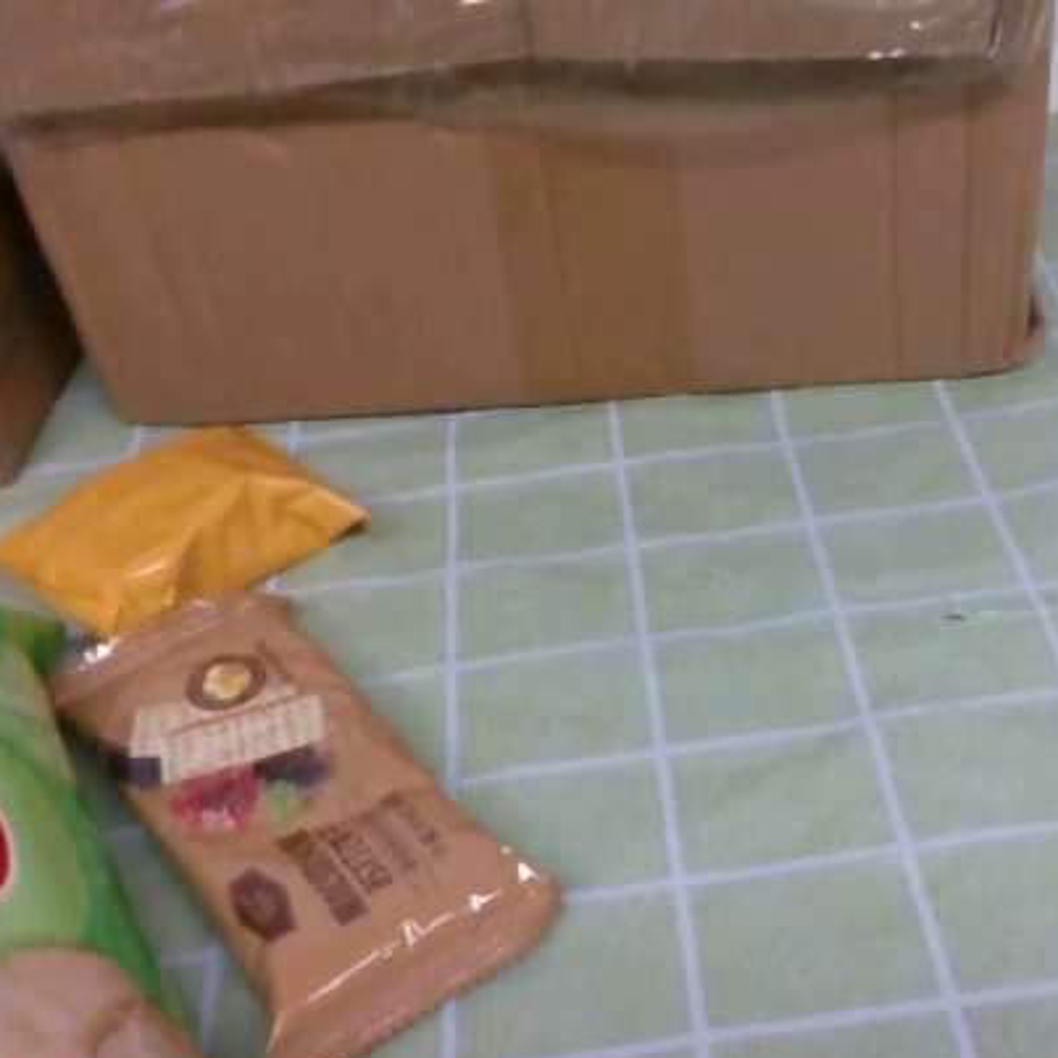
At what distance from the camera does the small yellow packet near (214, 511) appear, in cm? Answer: 40.8 centimetres.
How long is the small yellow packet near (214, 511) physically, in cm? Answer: 7.3 centimetres.
